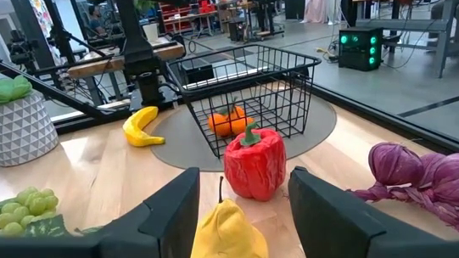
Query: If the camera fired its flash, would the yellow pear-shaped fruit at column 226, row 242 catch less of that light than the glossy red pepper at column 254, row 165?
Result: no
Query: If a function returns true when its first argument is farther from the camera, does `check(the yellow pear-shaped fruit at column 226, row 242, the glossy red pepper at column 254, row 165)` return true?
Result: no
